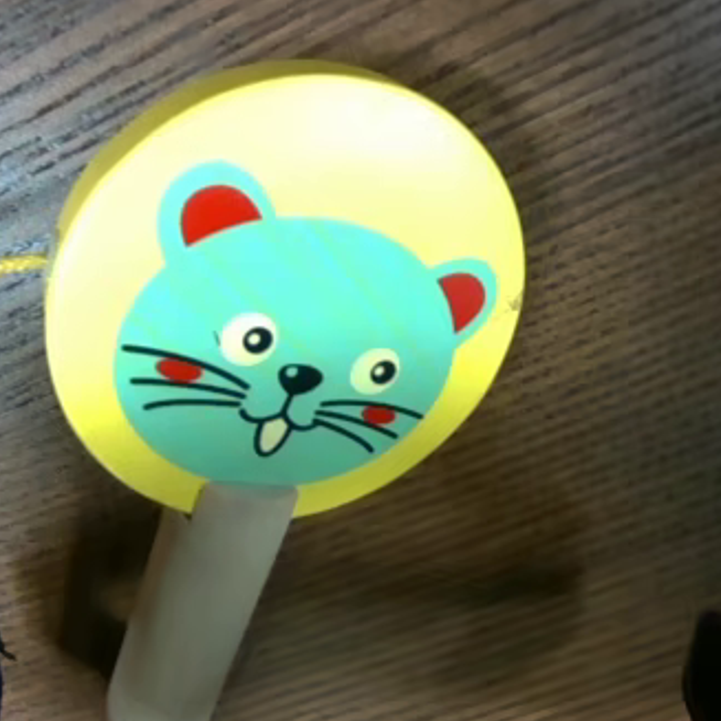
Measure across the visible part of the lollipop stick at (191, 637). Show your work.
True size ≈ 1.4 cm
Endpoints: (133, 614), (234, 654)
Size in pixels = √((234 − 133)² + (654 − 614)²) = 109 px
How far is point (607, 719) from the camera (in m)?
0.12
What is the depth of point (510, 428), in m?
0.10
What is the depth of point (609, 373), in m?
0.10
